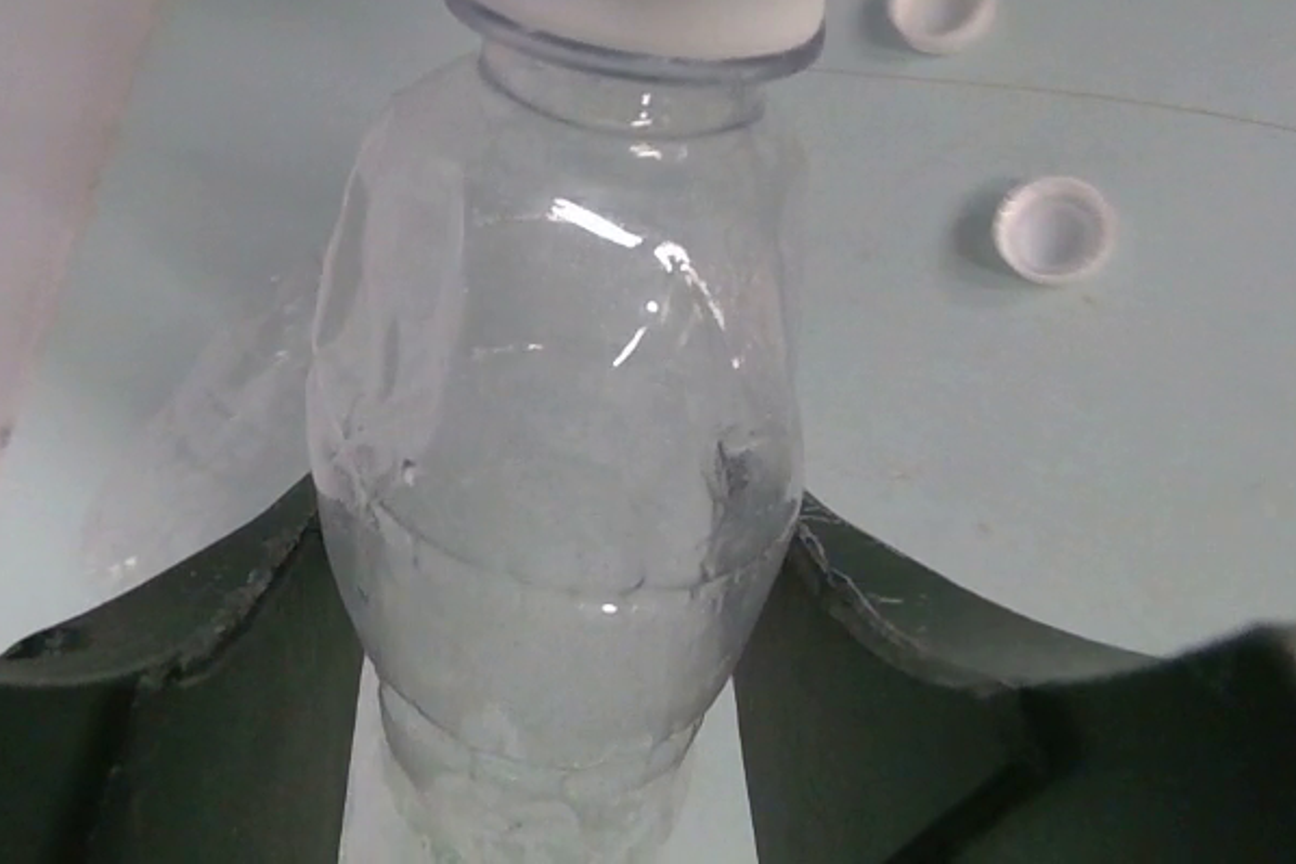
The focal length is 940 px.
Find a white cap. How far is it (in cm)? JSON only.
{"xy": [1054, 219], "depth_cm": 28.0}
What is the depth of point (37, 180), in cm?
57.7
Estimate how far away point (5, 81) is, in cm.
54.7
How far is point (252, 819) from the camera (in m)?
0.08
